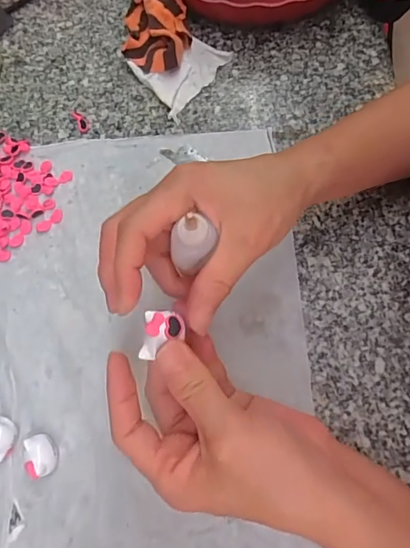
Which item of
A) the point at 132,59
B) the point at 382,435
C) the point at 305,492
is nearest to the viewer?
the point at 305,492

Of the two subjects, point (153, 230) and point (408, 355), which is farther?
point (408, 355)

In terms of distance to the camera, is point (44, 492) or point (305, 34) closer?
point (44, 492)

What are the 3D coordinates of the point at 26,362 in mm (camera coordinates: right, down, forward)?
(-133, 64, 351)

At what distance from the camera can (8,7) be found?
1.486ft

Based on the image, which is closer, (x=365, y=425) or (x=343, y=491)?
(x=343, y=491)

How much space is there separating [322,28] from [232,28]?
3.68 inches

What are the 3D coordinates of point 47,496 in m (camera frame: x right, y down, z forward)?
(-0.105, 0.146, 0.329)

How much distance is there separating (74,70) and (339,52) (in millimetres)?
268

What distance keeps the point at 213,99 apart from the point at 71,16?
0.619ft

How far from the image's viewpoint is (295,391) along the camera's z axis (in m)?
0.34

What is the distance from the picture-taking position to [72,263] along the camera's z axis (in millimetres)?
370

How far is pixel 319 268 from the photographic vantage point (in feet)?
1.19

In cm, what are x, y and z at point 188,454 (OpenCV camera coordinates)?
(-0.8, 8.8, 23.7)

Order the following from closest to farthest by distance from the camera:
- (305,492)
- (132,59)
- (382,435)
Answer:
(305,492)
(382,435)
(132,59)

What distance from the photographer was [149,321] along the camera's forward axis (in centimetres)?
24.1

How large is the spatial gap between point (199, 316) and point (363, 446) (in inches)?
6.87

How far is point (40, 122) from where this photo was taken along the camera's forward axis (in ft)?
1.36

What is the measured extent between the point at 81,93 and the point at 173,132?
103 mm

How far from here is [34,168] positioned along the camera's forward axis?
0.40m

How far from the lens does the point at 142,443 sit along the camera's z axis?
245mm

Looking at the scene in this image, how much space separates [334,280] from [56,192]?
248 millimetres

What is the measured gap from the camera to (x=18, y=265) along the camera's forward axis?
1.232 feet
